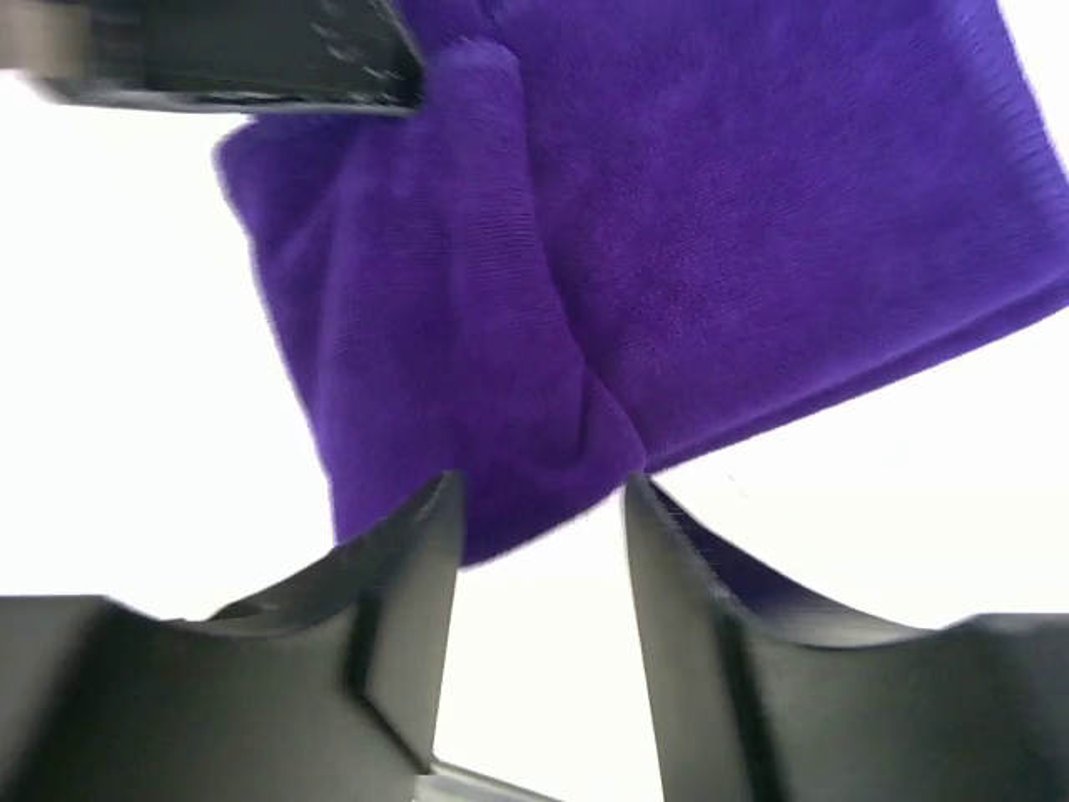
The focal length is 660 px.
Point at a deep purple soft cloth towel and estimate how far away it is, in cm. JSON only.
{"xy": [658, 229], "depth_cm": 17.4}
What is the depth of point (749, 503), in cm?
20.7
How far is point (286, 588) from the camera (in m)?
0.083
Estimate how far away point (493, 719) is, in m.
0.238
